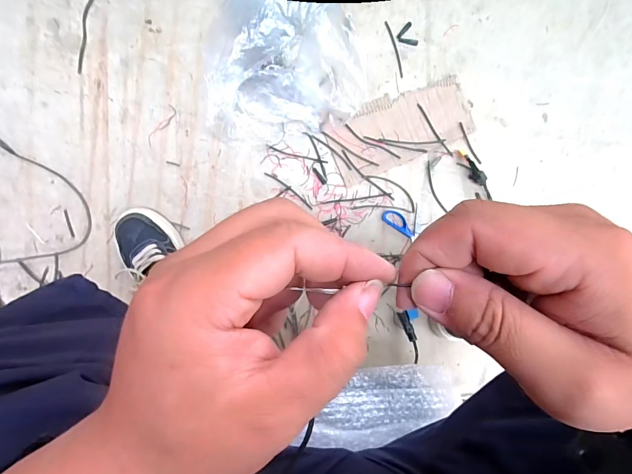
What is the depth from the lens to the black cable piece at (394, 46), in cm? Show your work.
Opposite edges: (386, 21), (403, 78)
Physical size across the line of sight ≈ 11.9 cm
Size in pixels = √((403 - 386)² + (78 - 21)²) = 59 px
Focal length ≈ 350 px
Distance from the camera = focal length · physical size / size in pixels = 350 · 11.9 / 59 = 70.6 cm
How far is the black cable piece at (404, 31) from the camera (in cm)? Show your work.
Opposite edges: (407, 22), (416, 46)
Physical size across the line of sight ≈ 5.1 cm
Size in pixels = √((416 - 407)² + (46 - 22)²) = 26 px
Distance from the camera = focal length · physical size / size in pixels = 350 · 5.1 / 26 = 68.7 cm
